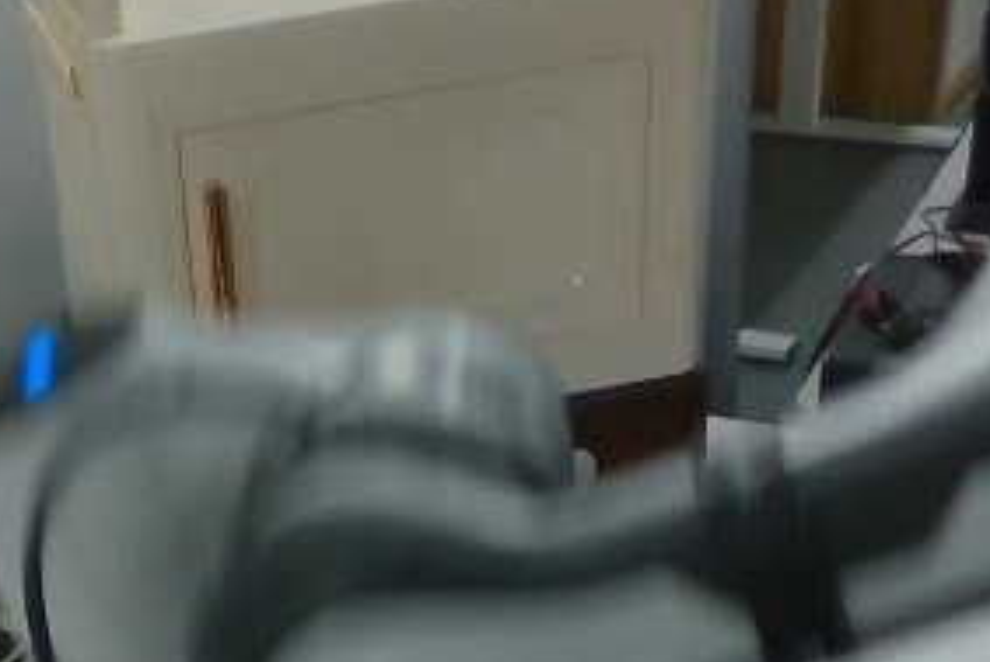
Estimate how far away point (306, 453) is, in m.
0.564
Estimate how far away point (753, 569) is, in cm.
50.6
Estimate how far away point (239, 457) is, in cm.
61.2
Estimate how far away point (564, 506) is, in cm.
52.2
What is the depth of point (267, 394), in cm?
60.1
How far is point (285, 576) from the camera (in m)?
0.523
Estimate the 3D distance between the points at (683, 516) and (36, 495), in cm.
18.8
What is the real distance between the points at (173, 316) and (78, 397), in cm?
3.9
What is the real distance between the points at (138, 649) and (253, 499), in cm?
7.4
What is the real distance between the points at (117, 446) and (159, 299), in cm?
4.7
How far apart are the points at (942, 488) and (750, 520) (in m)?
0.045
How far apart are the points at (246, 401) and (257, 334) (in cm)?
1.9
